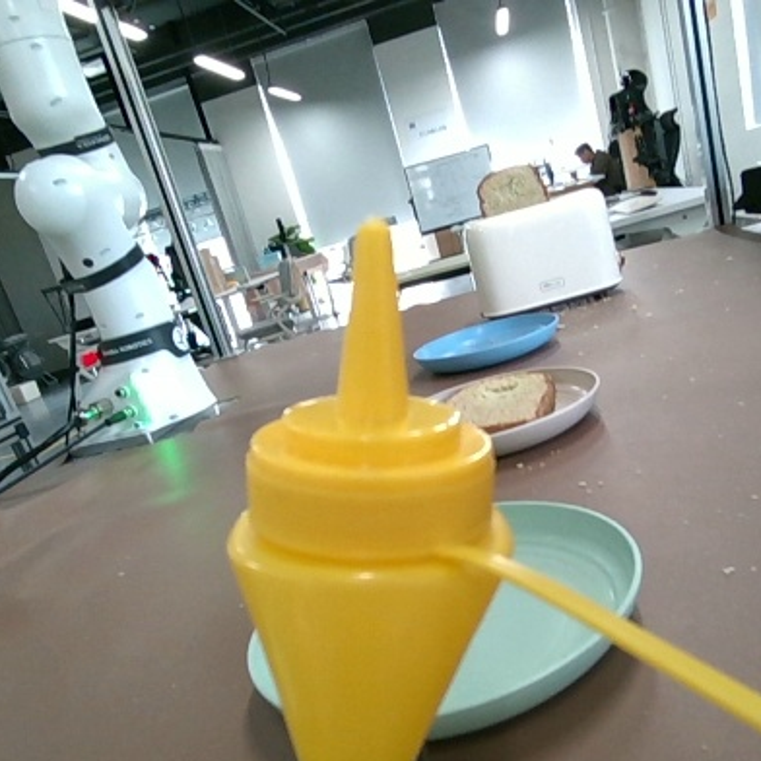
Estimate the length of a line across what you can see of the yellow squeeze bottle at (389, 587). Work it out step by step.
True span: about 3.7 cm
Edges: (234, 532), (479, 619)
Span in pixels = sqrt((479 - 234)^2 + (619 - 532)^2) = 260 px
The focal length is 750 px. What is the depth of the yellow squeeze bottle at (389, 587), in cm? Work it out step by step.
Depth = focal length * true span / span in pixels = 750 * 3.7 / 260 = 10.7 cm
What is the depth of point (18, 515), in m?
0.87
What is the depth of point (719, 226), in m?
1.60
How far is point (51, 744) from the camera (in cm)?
38.9
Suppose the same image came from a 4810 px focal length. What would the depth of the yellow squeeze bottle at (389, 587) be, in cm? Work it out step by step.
Depth = focal length * true span / span in pixels = 4810 * 3.7 / 260 = 68.5 cm
